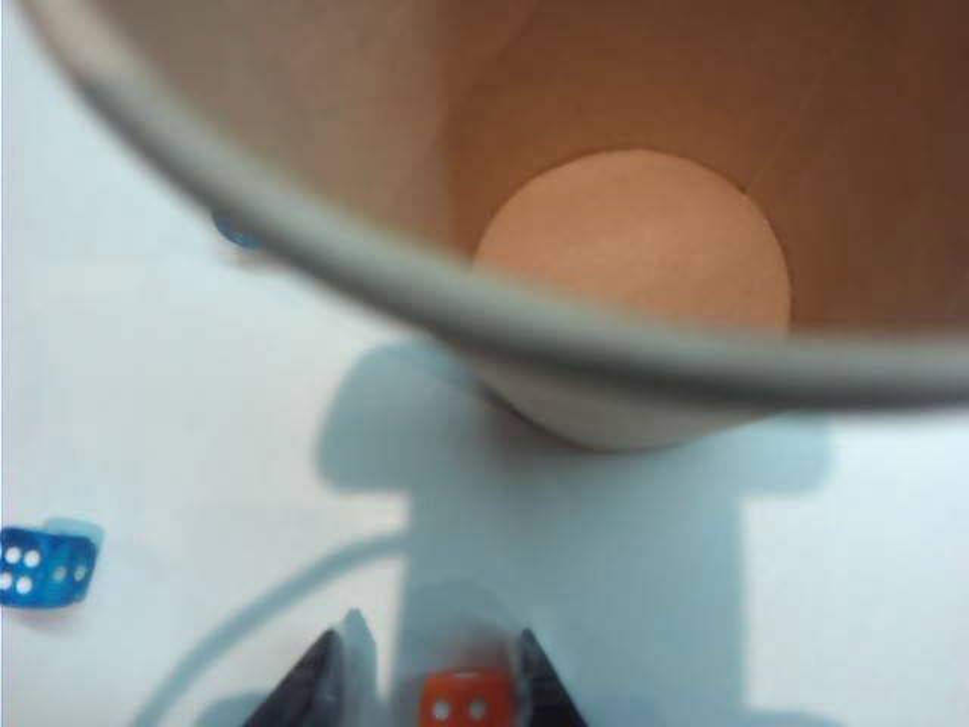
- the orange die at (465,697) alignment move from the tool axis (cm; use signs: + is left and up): (-0.5, -0.6)
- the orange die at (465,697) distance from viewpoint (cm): 9.4
